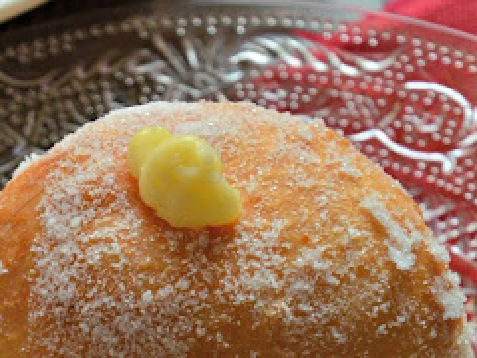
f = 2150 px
Tell me how far into the scene the golden brown doughnut crust located at [211, 353] sits, measured from the camera. Use cm. Leave out the unit.
34.3

How distant is the cream dollop on top located at [181, 179] from the golden brown doughnut crust located at [211, 353]? Use cm. Leave out the unit.
2.8

Tell me the distance from the viewpoint to the cream dollop on top located at [181, 179]. Use cm. Leave out the unit.
34.4

